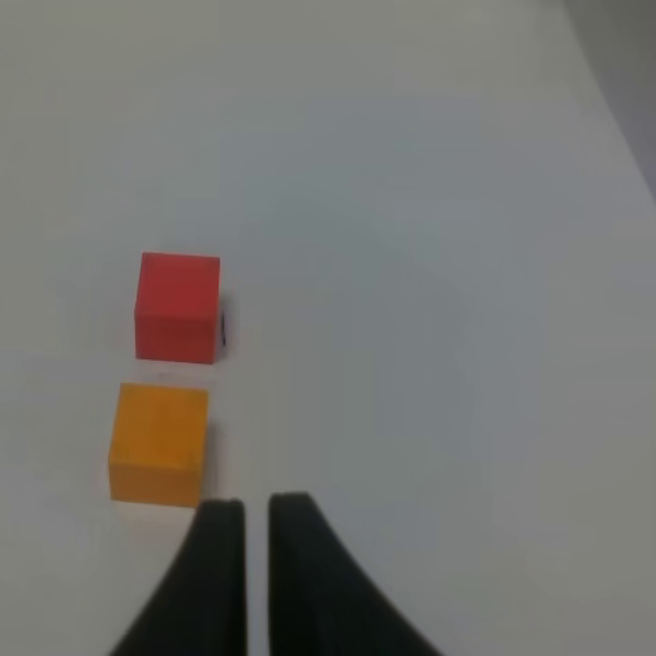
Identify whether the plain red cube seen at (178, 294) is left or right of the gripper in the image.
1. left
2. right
1. left
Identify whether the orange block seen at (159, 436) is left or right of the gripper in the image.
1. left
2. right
1. left
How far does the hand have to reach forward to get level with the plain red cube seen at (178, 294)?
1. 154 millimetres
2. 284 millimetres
2. 284 millimetres
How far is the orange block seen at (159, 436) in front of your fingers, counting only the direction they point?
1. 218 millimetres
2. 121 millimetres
1. 218 millimetres
